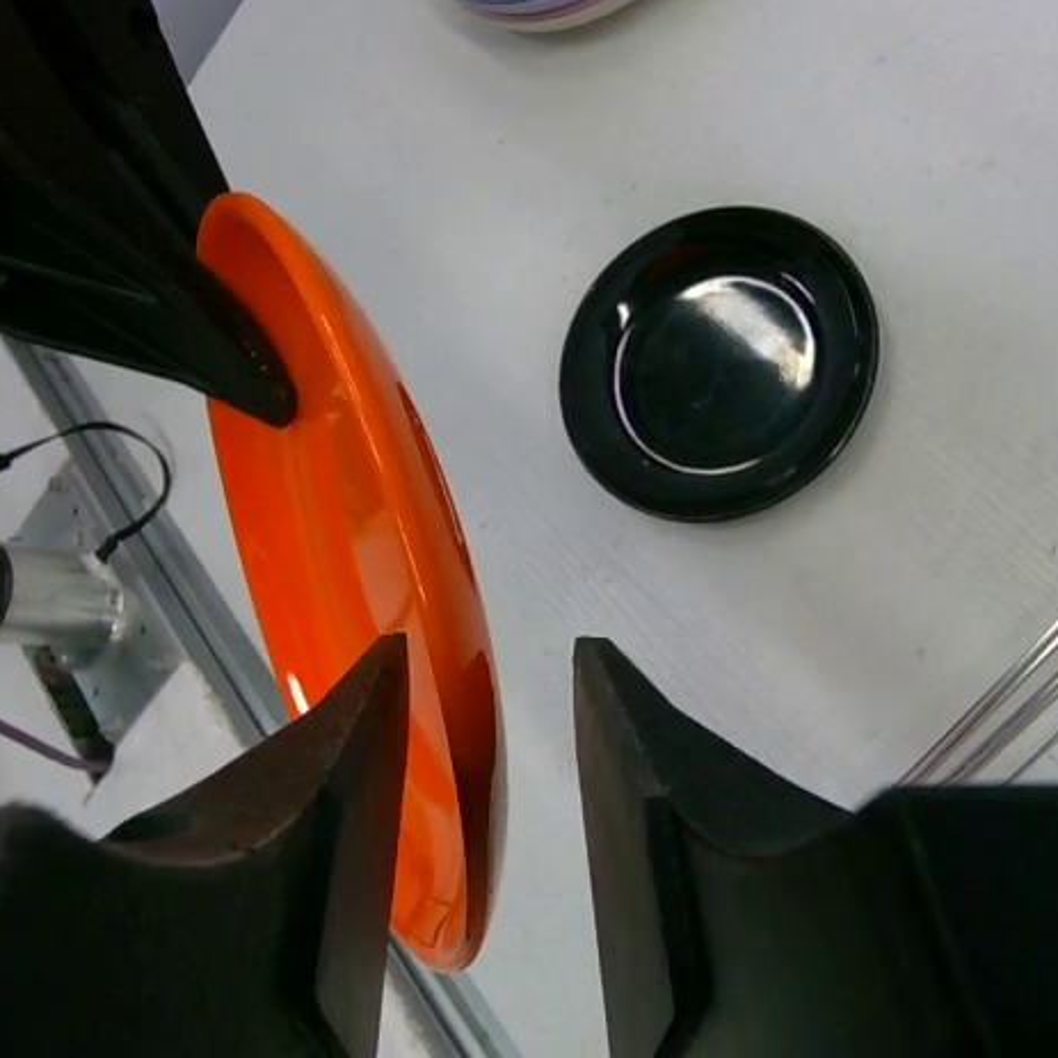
Q1. Which one is less deep in the scene, the black plate seen at (720,359) or the orange plate seen at (348,538)?
A1. the orange plate

Q2. From this photo, how wide is the black plate seen at (720,359) (cm)?
A2. 14.6 cm

Q3. Measure the orange plate seen at (348,538) to the black plate seen at (720,359), straight line. (in cm)
A3. 25.4 cm

